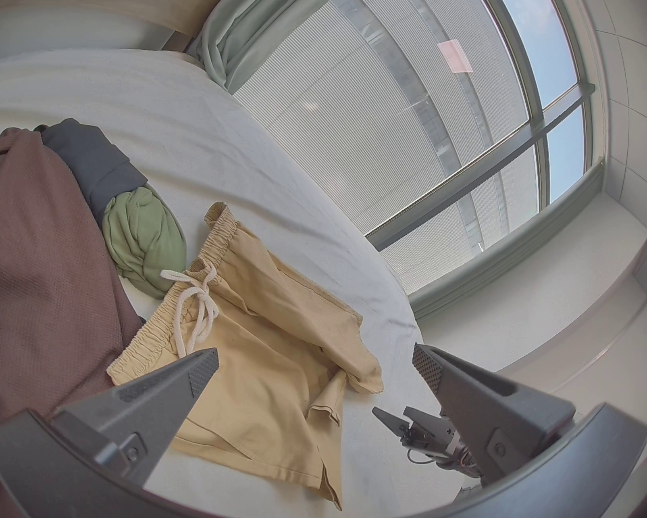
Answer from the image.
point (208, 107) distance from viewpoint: 50.7cm
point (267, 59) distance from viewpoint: 69.2cm
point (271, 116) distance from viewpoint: 95.9cm
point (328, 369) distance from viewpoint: 36.2cm
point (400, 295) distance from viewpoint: 134.8cm
